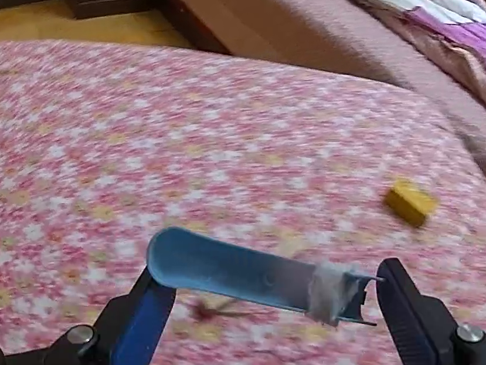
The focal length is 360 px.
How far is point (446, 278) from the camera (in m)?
0.246
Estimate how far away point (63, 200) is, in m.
0.200
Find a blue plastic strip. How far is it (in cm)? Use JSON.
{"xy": [226, 268], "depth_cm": 10.6}
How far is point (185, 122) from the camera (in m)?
0.285
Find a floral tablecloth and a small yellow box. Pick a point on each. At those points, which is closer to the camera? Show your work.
Floral tablecloth: pixel (80, 162), depth: about 22.5 cm
Small yellow box: pixel (411, 202), depth: about 27.2 cm
Compare the depths: 22.5 < 27.2
Closer: floral tablecloth
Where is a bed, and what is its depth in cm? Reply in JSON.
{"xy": [343, 27], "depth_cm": 91.0}
